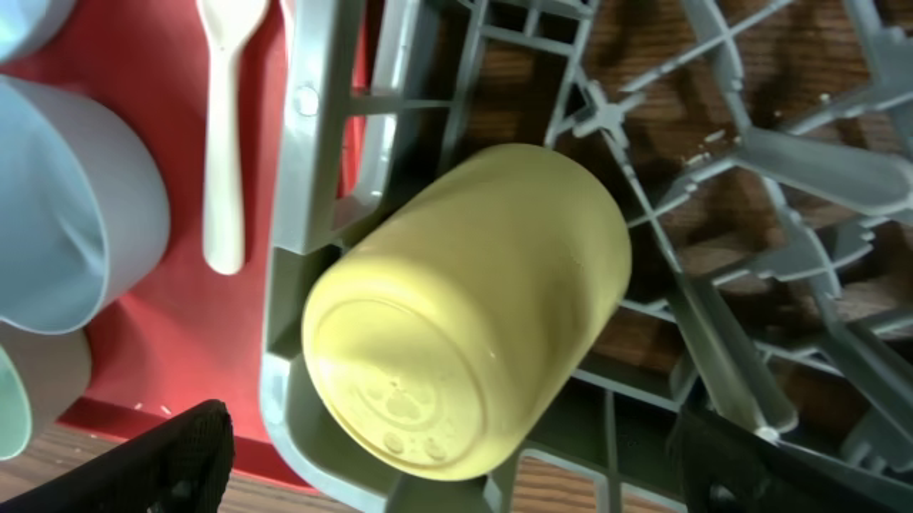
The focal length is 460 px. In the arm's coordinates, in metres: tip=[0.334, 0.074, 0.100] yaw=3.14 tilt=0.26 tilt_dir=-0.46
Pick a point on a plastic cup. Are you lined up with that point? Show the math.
Plastic cup: at (464, 308)
Where the gripper would land: (454, 416)
Offset right in the image ≈ 0.001 m
Offset up in the image ≈ 0.024 m
Image right, in the arm's axes = (cos(yaw), sin(yaw)) = (cos(3.14), sin(3.14)) = (-1.000, 0.002)
Image up, in the arm's axes = (-sin(yaw), cos(yaw)) = (-0.002, -1.000)
Move = offset right · image right + offset up · image up = 0.001 · (-1.000, 0.002) + 0.024 · (-0.002, -1.000) = (-0.001, -0.024) m
New position = tip + move = (0.334, 0.074) + (-0.001, -0.024) = (0.333, 0.050) m
Distance to move = √((-0.001)² + (-0.024)²) = 0.024 m
Lined up (within 0.02 m)? 0.024 ≥ 0.02, so no
